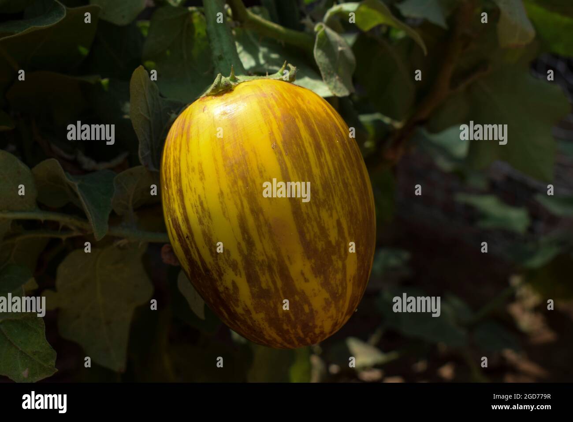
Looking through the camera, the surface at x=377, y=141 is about 659 mm away.
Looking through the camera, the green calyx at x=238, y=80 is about 458 mm away.
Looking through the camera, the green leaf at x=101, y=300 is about 529 mm away.
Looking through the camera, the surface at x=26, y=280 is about 473 mm away.
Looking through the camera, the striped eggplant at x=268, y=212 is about 424 mm away.
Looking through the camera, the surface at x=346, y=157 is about 442 mm away.
